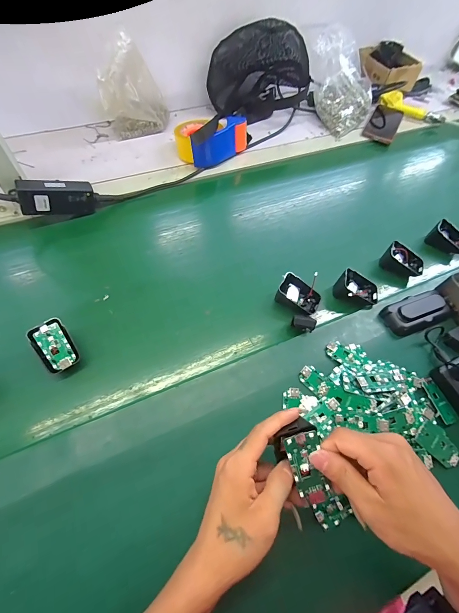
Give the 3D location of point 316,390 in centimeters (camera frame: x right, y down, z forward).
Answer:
(11.8, 11.5, 39.4)

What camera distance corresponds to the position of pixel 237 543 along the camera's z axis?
0.23 metres

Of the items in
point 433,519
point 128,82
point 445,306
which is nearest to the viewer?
point 433,519

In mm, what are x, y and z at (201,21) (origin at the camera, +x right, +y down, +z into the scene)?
(-67, -681, 693)

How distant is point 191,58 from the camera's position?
2.395 feet

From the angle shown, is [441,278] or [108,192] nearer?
[441,278]

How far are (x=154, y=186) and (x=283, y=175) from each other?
335 mm

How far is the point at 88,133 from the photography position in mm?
696

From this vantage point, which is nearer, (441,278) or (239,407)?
(239,407)

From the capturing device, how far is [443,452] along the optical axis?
1.195ft

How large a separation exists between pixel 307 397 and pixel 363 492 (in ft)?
0.50

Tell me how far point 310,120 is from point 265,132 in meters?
0.14

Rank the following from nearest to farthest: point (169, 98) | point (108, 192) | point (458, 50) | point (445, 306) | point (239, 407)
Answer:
point (239, 407), point (445, 306), point (108, 192), point (169, 98), point (458, 50)

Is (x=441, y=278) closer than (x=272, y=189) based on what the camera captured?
Yes

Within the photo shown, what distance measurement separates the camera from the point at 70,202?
51.8 centimetres

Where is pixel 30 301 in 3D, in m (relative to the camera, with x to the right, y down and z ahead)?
(-0.357, -0.009, 0.518)

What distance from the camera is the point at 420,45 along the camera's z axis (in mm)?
933

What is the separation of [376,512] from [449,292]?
38.4 centimetres

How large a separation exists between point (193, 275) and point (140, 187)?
0.23m

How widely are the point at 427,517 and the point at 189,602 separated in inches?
7.48

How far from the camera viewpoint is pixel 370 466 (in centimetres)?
23.5

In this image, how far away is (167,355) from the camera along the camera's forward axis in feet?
2.33

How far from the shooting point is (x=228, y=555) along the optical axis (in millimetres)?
224
